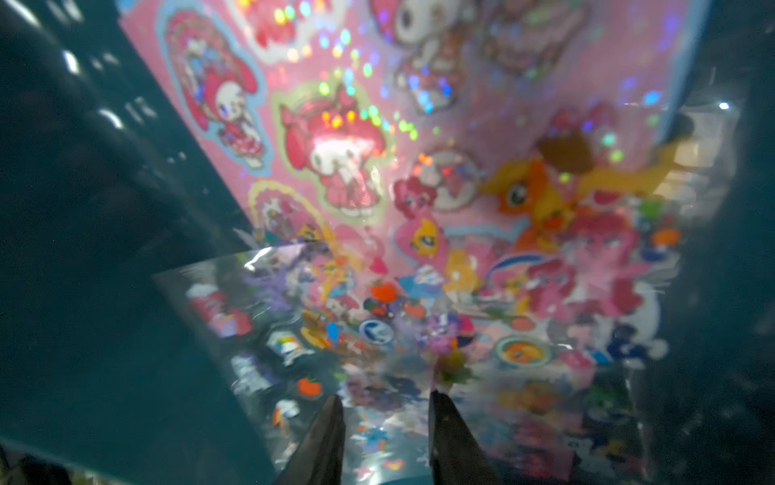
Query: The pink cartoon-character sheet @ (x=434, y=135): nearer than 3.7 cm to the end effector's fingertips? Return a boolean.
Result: False
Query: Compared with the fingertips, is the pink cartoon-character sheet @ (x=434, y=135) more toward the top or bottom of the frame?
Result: Top
